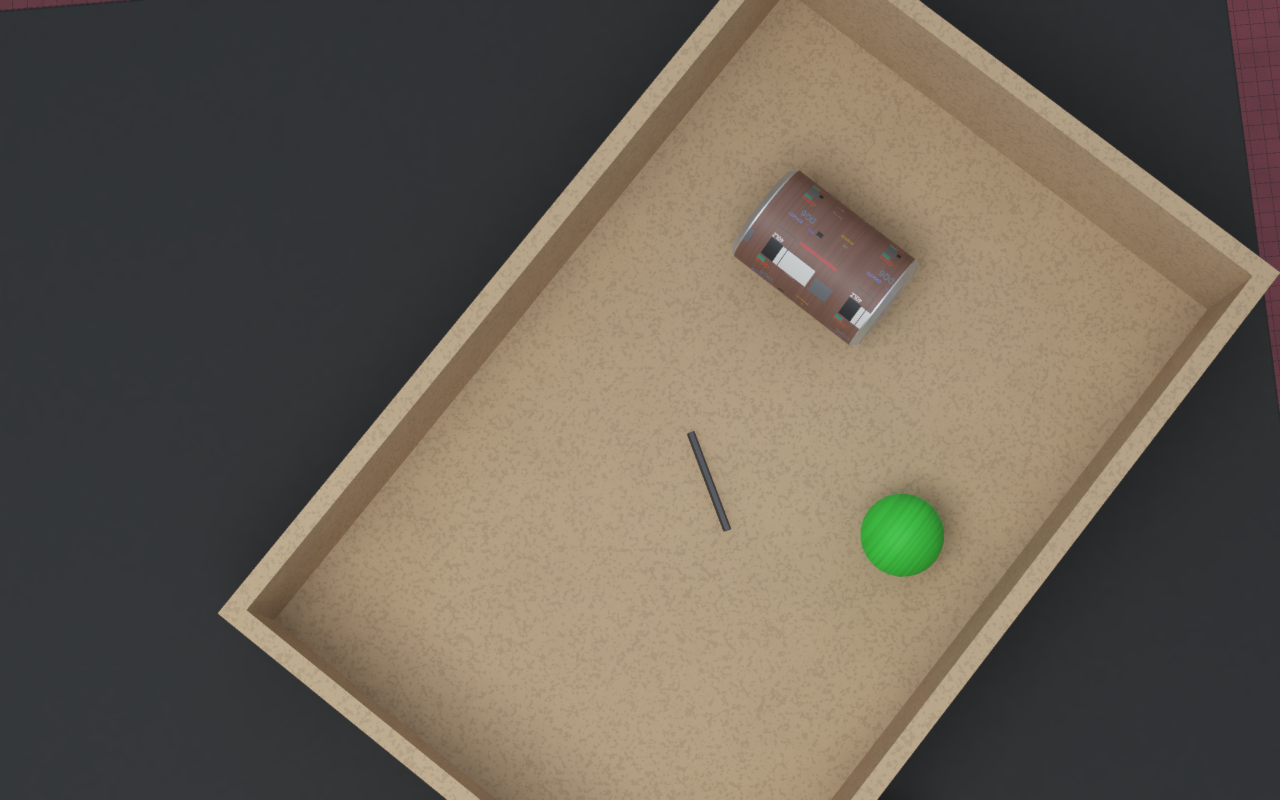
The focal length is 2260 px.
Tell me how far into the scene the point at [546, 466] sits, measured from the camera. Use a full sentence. The depth at the point at [546, 466] is 1.57 meters.
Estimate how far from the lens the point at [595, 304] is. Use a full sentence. The range from the camera to the point at [595, 304] is 1.59 meters.
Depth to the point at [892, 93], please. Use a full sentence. From the lens, the point at [892, 93] is about 1.61 meters away.
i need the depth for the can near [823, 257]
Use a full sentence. Relative to the camera, the can near [823, 257] sits at a depth of 1.52 meters.
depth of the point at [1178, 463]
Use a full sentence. In camera coordinates, the point at [1178, 463] has a depth of 1.58 meters.
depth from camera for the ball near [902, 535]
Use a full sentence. The photo places the ball near [902, 535] at a depth of 1.51 meters.
